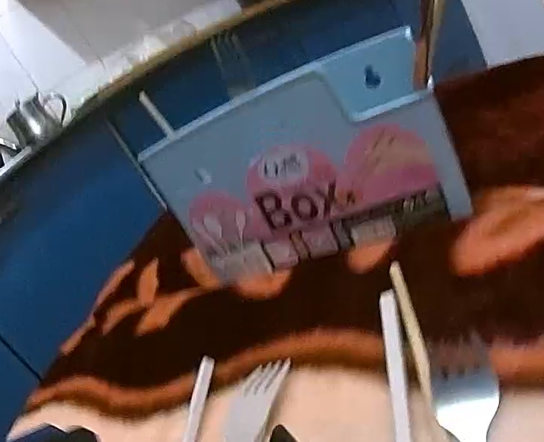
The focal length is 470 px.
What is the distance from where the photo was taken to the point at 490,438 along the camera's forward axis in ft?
0.416

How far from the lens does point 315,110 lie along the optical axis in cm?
25.6

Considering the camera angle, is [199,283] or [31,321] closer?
[199,283]

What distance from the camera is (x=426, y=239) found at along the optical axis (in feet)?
0.819

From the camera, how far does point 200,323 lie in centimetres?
29.3

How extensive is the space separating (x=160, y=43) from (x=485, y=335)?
42.53 inches

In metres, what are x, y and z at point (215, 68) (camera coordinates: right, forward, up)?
(-0.113, 0.913, 0.315)

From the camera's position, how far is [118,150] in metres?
0.809

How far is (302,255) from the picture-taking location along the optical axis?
0.300 metres

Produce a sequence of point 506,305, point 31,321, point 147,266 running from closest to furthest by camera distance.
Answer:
point 506,305
point 147,266
point 31,321

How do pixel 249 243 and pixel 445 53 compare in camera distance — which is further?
pixel 445 53

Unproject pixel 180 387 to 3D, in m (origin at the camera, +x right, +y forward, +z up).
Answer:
(-0.052, 0.248, -0.091)

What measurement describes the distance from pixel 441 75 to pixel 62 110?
41.74 inches

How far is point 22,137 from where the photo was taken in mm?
1080

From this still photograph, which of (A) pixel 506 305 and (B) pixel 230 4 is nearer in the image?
(A) pixel 506 305

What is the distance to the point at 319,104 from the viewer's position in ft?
0.832

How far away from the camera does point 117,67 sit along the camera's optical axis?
1018mm

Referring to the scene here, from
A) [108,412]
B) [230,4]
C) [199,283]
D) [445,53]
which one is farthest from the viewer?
[230,4]

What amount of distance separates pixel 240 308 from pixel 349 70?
0.170m

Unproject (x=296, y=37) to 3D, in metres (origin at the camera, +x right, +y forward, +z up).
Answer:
(0.047, 1.024, 0.429)

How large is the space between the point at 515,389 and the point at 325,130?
0.170 meters

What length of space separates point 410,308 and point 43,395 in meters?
0.317

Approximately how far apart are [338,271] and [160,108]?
0.685m
